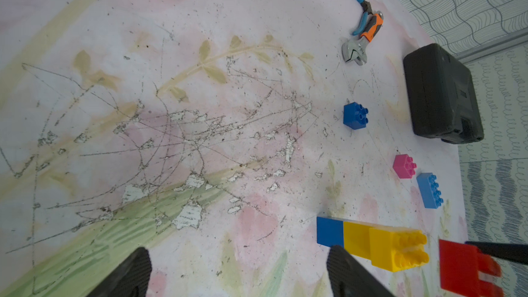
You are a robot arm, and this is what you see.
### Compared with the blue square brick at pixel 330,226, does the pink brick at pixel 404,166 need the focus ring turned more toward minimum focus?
no

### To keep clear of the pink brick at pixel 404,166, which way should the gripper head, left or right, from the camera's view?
left

